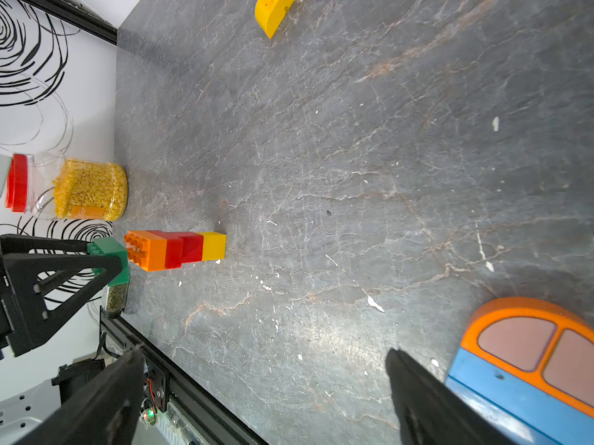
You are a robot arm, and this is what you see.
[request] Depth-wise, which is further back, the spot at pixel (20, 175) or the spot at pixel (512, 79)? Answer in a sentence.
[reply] In this photo, of the spot at pixel (20, 175) and the spot at pixel (512, 79), the more distant one is the spot at pixel (20, 175).
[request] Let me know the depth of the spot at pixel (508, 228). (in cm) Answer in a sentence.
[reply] The spot at pixel (508, 228) appears at a camera distance of 18.2cm.
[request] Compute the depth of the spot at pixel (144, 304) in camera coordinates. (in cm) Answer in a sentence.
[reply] The photo places the spot at pixel (144, 304) at a depth of 49.2cm.
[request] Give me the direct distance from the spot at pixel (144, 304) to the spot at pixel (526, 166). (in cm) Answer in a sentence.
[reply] In the real scene, the spot at pixel (144, 304) and the spot at pixel (526, 166) are separated by 59.8cm, point to point.
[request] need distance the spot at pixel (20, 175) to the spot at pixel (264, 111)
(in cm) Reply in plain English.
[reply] Straight-line distance, the spot at pixel (20, 175) to the spot at pixel (264, 111): 48.8cm.
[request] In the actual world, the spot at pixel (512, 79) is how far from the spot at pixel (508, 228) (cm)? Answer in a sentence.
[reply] The distance separating the spot at pixel (512, 79) and the spot at pixel (508, 228) is roughly 9.1cm.
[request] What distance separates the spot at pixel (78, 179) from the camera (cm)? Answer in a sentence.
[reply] From where the picture was taken, the spot at pixel (78, 179) is about 47.2cm away.
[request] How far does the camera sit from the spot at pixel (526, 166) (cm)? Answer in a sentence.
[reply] The estimated depth of the spot at pixel (526, 166) from the camera is 17.8cm.
